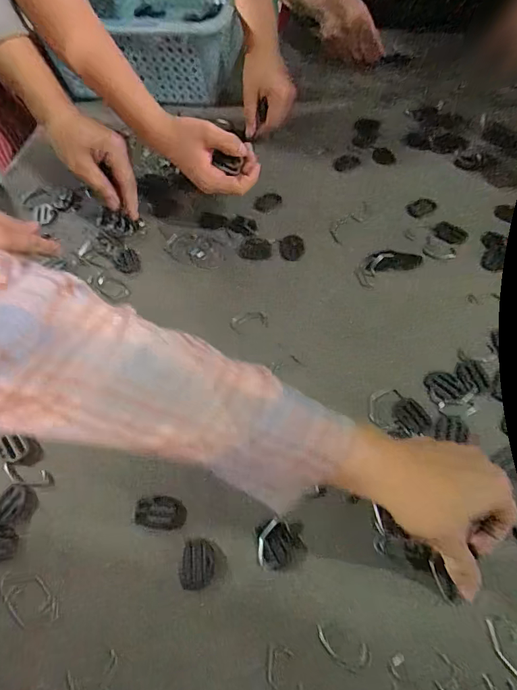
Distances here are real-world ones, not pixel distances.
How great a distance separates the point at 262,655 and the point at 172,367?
0.719 ft

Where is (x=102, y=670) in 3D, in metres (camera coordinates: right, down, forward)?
(-0.106, 0.220, 0.293)

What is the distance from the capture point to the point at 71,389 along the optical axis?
191 millimetres

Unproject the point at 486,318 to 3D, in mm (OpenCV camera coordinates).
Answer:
(223, -26, 423)

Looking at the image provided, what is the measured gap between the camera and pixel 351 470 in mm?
236

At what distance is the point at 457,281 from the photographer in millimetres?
447

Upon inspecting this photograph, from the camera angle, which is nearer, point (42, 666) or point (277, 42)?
point (42, 666)

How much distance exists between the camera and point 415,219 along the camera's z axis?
502 millimetres

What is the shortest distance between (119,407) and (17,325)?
0.056 m

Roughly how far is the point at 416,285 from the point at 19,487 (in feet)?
1.360

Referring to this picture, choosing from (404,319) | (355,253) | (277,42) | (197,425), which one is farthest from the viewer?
(277,42)

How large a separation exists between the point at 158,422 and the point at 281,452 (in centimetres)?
6.7

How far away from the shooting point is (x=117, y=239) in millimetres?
513

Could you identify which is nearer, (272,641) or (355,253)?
(272,641)

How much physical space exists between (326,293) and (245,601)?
288 millimetres

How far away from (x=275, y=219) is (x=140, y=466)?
12.23 inches

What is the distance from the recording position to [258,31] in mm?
940

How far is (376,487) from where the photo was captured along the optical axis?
243 millimetres

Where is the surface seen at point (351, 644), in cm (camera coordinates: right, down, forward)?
(6.3, 20.2, 29.2)

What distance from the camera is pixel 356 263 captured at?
0.466 meters

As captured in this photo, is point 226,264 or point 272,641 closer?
point 272,641

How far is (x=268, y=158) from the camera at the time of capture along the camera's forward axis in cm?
56.7

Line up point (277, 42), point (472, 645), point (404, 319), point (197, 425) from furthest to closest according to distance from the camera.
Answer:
point (277, 42) > point (404, 319) > point (472, 645) > point (197, 425)
